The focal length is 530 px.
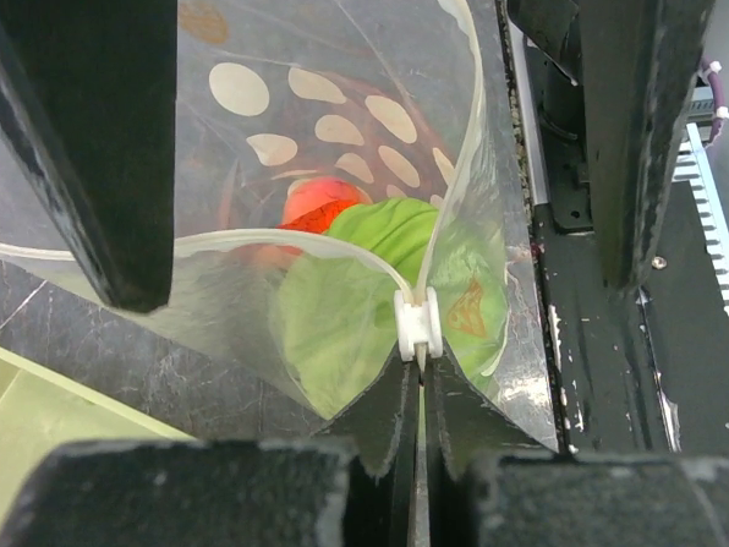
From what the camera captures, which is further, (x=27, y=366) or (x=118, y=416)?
(x=118, y=416)

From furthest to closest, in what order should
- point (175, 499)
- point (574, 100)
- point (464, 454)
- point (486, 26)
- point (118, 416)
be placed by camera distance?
point (486, 26), point (118, 416), point (574, 100), point (464, 454), point (175, 499)

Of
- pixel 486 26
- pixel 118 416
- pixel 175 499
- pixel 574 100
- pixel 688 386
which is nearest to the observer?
pixel 175 499

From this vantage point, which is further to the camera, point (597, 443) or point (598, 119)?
point (597, 443)

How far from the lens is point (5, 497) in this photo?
14.89 inches

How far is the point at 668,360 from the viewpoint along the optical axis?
12.21 inches

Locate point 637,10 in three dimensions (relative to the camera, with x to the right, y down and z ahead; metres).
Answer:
(0.036, -0.035, 0.065)

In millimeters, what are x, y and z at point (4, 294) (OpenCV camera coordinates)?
(-279, 17, 450)

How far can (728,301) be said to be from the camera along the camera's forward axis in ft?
1.033

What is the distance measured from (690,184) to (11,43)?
392 millimetres

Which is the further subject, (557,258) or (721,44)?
(721,44)

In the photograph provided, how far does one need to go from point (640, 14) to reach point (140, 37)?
0.089m

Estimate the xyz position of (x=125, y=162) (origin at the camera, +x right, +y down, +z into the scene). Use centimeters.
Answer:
(-4.2, -2.0, 10.0)

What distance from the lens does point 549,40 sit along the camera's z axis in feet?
0.960

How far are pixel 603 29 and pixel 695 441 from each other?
11.60 inches

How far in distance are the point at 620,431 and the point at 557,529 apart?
320mm

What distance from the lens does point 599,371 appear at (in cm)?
31.9

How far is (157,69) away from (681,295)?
1.088ft

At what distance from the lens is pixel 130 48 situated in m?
0.103

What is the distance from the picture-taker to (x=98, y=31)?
95 millimetres

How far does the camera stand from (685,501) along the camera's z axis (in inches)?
1.15

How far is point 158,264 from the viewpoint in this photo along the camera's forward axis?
108 mm

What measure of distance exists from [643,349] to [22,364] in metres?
0.367
